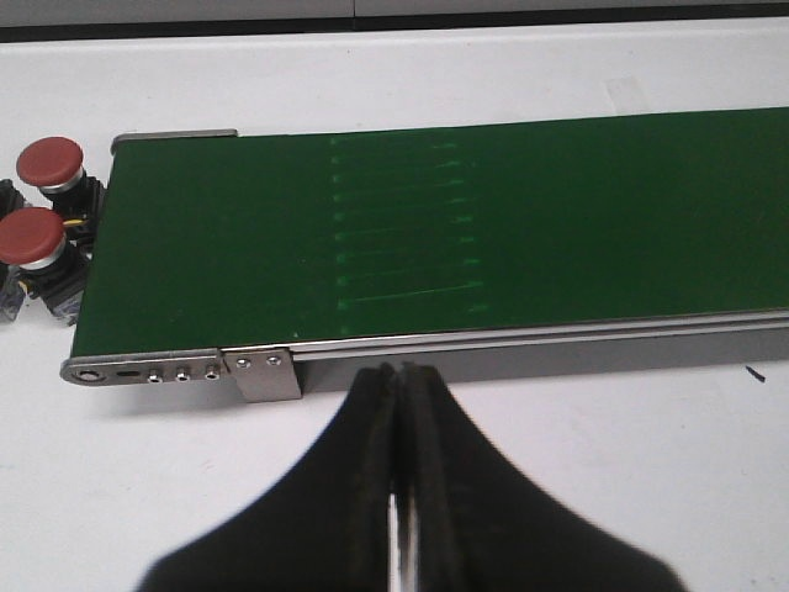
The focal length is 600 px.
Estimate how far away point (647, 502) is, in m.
0.339
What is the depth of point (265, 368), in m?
0.325
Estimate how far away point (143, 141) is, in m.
0.383
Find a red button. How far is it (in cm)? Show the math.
Pixel: (51, 160)
Opposite edges: (17, 162), (81, 162)
Size in pixels = 81 − 17 = 64 px
Actual size ≈ 3.7 cm
Distance from the camera = focal length × actual size ÷ size in pixels = 600 × 3.7 ÷ 64 = 34.7 cm
